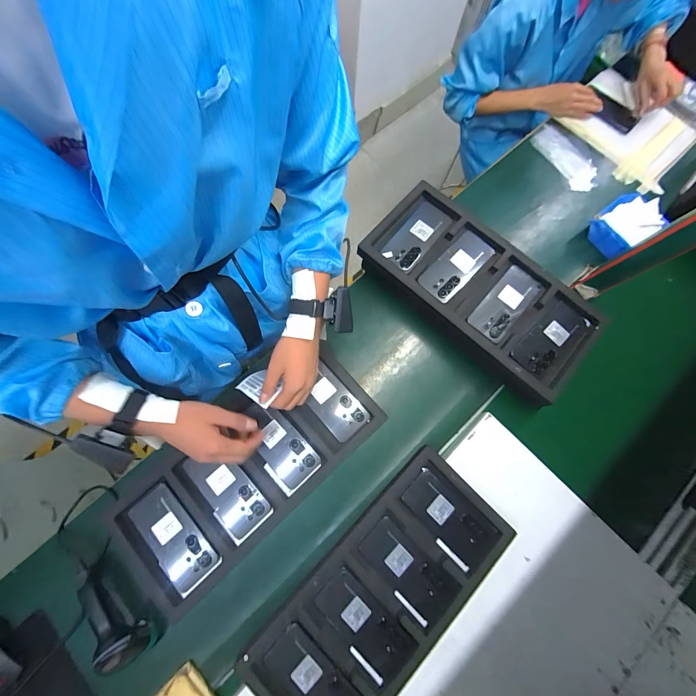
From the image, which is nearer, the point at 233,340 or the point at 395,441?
the point at 233,340

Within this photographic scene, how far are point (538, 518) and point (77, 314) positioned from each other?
2.516ft

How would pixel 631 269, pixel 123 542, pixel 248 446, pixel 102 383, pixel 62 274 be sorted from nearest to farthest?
pixel 62 274, pixel 102 383, pixel 248 446, pixel 123 542, pixel 631 269

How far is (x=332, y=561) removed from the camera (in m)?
0.56

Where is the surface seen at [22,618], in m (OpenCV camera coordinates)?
(-0.565, 0.469, 0.542)

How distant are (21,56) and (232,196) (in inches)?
5.35

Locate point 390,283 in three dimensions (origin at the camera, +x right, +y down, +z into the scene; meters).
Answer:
(0.096, -0.147, 0.704)

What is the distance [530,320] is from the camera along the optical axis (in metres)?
0.63

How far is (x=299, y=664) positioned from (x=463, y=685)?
298 mm

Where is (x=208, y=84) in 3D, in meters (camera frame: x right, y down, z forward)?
(-0.090, -0.171, 0.202)

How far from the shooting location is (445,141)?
1.80m

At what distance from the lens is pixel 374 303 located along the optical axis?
0.70 m

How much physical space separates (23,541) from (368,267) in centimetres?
114.8

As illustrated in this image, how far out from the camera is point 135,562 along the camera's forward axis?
1.752 feet

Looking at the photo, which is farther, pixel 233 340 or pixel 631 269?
pixel 631 269

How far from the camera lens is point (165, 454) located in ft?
1.84

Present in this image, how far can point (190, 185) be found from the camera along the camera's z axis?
22.6 centimetres

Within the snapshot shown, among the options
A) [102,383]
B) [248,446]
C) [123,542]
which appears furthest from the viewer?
[123,542]

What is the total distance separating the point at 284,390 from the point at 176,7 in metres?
0.40

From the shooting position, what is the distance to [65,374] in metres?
0.38

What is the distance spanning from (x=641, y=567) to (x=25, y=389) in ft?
3.32

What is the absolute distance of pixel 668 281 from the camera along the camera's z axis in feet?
2.50

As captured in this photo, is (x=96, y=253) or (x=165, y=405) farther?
(x=165, y=405)
